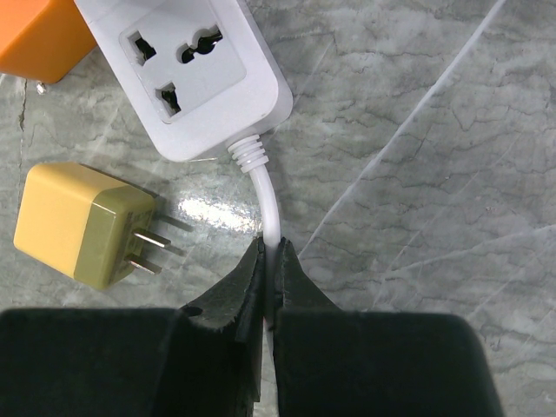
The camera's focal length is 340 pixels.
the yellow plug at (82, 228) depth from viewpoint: 133 millimeters
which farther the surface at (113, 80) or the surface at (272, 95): the surface at (113, 80)
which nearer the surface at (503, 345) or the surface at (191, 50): the surface at (191, 50)
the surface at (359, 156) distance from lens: 140 millimeters
